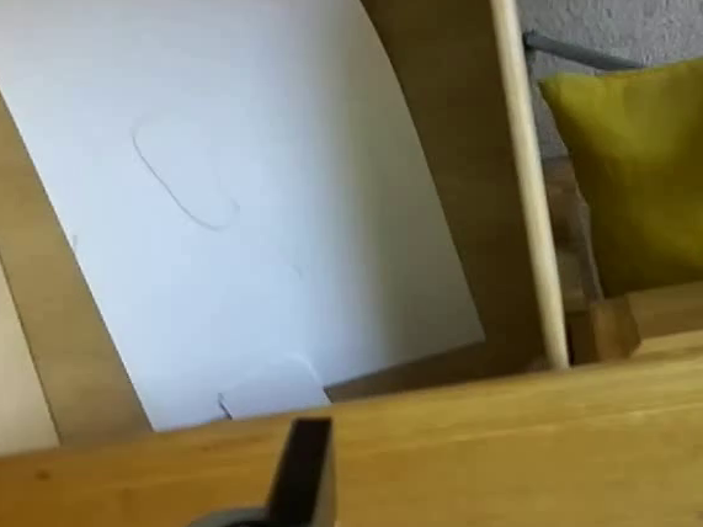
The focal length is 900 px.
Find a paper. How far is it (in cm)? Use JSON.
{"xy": [169, 27], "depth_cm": 48.2}
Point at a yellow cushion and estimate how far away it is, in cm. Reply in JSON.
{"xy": [661, 126], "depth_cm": 56.9}
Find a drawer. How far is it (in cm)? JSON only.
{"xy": [5, 368], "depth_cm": 52.8}
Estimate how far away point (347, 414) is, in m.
0.38
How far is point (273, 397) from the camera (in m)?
0.54
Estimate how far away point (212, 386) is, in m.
0.54
